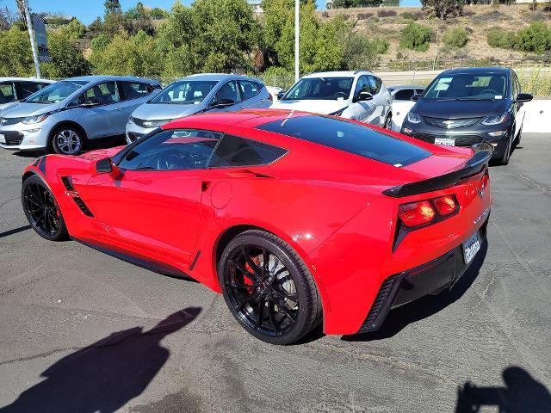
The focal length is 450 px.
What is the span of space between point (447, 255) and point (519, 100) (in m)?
6.99

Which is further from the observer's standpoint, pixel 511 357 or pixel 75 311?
pixel 75 311

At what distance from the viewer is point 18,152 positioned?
10320 mm

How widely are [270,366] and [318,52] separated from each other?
36773mm

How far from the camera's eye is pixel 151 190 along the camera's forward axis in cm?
341

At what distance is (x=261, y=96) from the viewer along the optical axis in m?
10.8

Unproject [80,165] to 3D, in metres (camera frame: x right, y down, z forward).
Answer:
(-1.76, -0.37, 4.08)

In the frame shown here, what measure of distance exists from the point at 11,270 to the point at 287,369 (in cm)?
284

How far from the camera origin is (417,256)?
245 cm

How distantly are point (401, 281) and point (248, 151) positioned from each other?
130 centimetres

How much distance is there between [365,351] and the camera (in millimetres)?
2816

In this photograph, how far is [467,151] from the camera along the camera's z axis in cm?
346

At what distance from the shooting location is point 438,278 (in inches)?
103

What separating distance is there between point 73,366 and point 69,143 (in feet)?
25.9

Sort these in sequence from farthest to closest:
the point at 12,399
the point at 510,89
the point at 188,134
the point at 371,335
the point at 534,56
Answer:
the point at 534,56
the point at 510,89
the point at 188,134
the point at 371,335
the point at 12,399

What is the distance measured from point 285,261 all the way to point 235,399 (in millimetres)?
787

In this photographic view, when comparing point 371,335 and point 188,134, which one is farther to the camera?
point 188,134

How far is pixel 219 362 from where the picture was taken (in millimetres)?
2732

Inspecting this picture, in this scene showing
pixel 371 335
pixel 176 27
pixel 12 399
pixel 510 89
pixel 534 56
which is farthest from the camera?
pixel 534 56

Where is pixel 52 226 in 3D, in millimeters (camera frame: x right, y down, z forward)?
(-2278, 206, 4621)

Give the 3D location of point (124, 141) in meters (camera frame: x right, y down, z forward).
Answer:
(-3.68, -1.58, 11.05)

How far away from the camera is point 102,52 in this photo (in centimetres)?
3856
